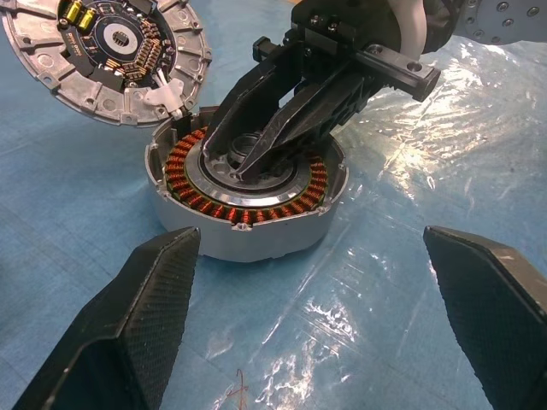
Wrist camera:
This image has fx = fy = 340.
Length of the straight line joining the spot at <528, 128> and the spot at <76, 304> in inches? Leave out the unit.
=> 13.7
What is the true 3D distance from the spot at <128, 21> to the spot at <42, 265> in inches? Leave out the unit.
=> 4.9
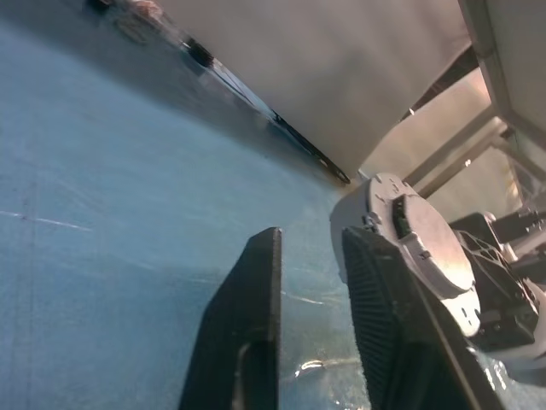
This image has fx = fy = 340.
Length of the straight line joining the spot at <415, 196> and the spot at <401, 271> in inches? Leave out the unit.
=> 5.0
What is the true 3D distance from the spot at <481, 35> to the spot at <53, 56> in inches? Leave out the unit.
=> 26.6
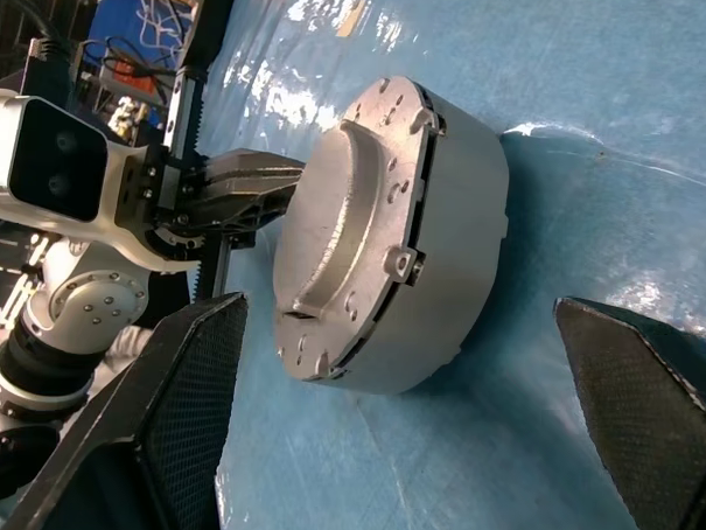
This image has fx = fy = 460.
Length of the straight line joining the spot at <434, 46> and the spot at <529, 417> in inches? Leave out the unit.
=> 5.8
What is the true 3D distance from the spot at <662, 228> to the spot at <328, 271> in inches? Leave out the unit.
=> 2.9
